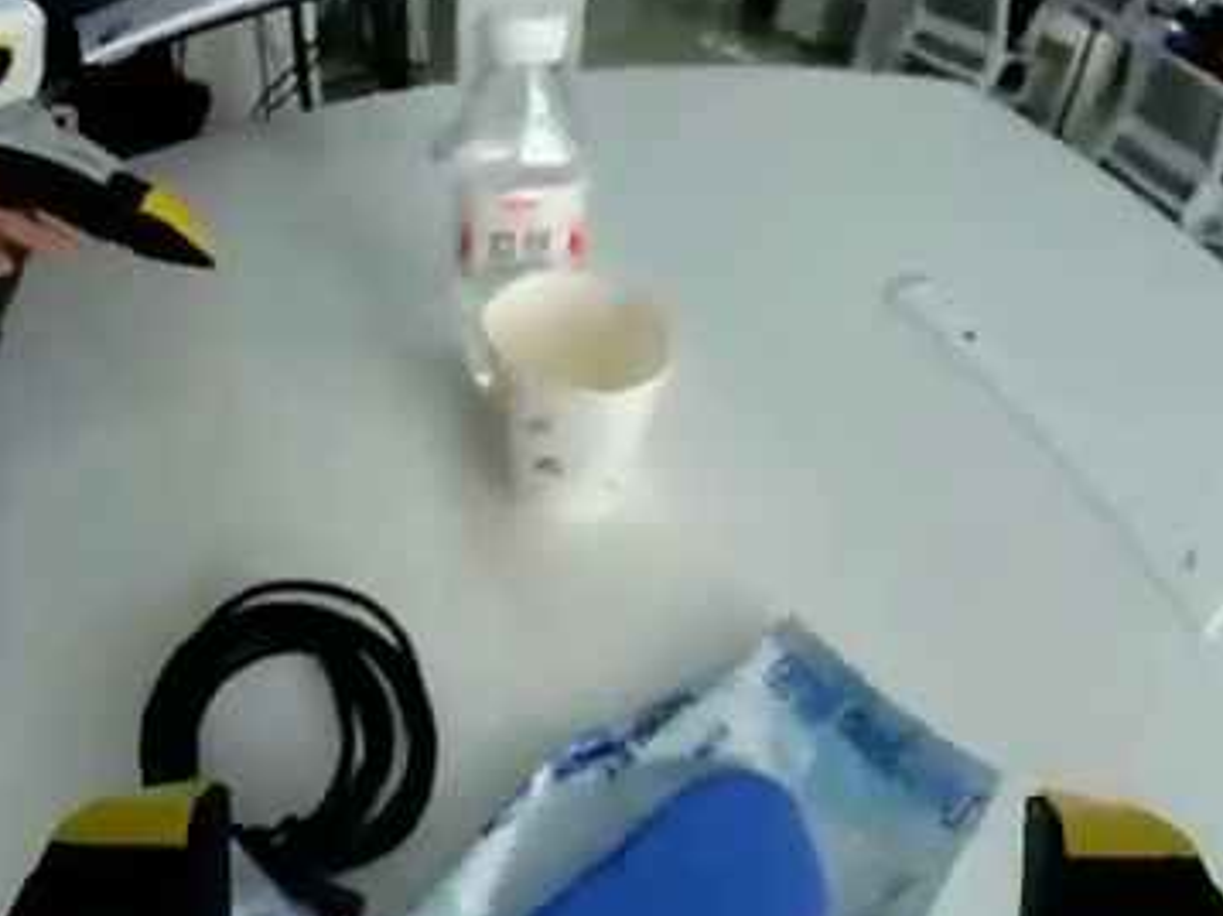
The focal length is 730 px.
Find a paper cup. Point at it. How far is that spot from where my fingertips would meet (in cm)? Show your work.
Where the fingertips would meet: pixel (675, 778), depth ≈ 12.8 cm
Paper cup: pixel (575, 340), depth ≈ 28.7 cm
Ahead = object depth - fingertip depth = 28.7 - 12.8 = 15.9 cm
Right of the fingertips ≈ -2.7 cm
Down from the fingertips ≈ -11.2 cm
Distance = √(ahead² + right² + down²) = √(15.9² + (-2.7)² + (-11.2)²) = 19.6 cm
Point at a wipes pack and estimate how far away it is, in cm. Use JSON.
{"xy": [688, 910], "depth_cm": 19.3}
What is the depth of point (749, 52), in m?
3.410
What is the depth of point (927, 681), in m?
0.263
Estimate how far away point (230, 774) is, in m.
0.212
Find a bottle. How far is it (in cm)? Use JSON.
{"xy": [514, 152], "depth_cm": 25.2}
